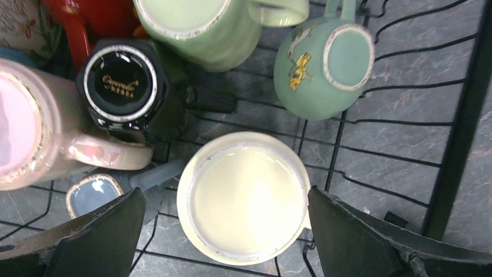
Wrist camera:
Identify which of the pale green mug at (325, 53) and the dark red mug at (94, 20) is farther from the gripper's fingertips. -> dark red mug
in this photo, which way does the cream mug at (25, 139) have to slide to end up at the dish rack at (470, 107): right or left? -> right
